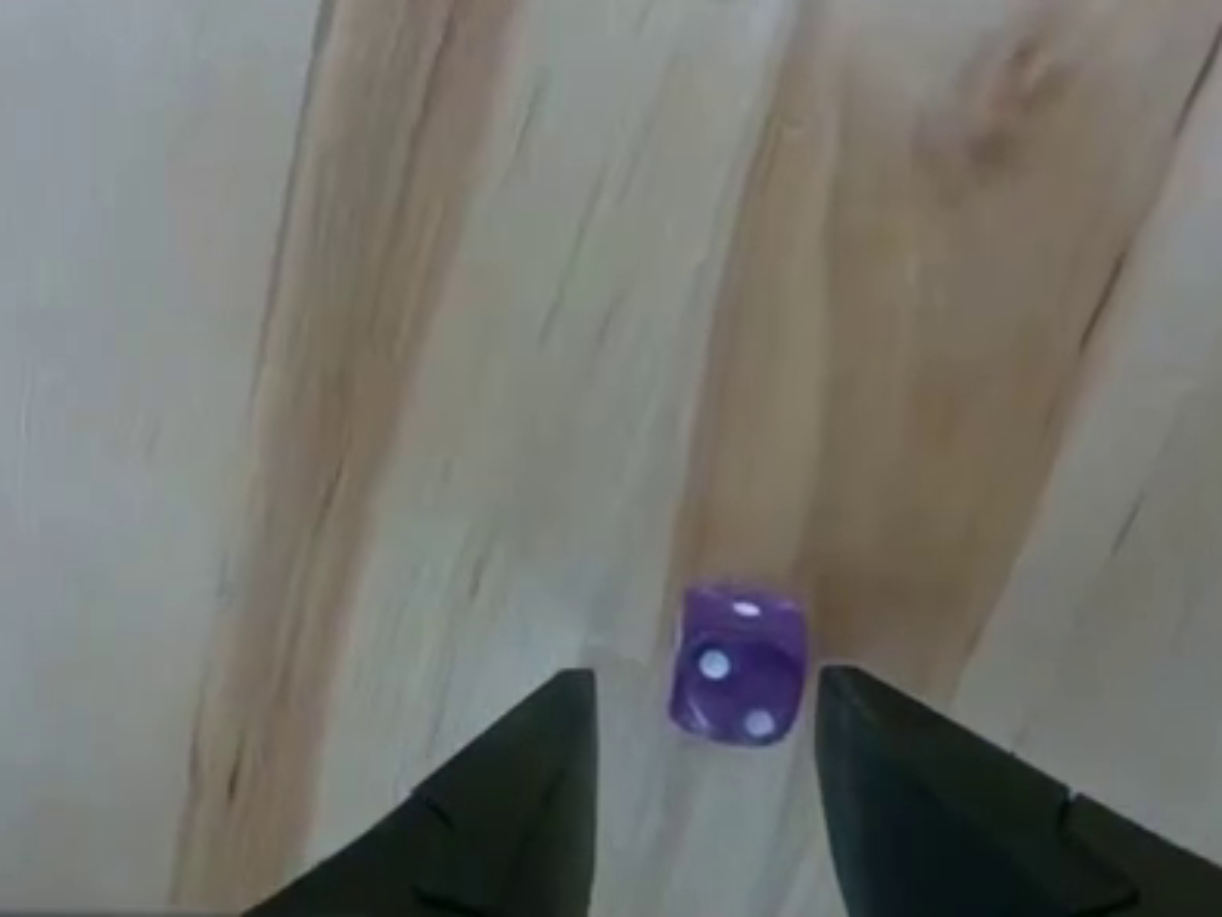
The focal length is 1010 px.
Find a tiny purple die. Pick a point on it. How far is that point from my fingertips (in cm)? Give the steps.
Where the fingertips would meet: pixel (714, 705), depth ≈ 11.0 cm
Tiny purple die: pixel (741, 657), depth ≈ 10.9 cm
Forward = object depth - fingertip depth = 10.9 - 11.0 = -0.1 cm
Right of the fingertips ≈ 0.3 cm
Down from the fingertips ≈ -0.5 cm
Distance = √(forward² + right² + down²) = √((-0.1)² + 0.3² + (-0.5)²) = 0.6 cm
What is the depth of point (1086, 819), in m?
0.07
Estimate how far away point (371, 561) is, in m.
0.12
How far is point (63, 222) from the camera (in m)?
0.11
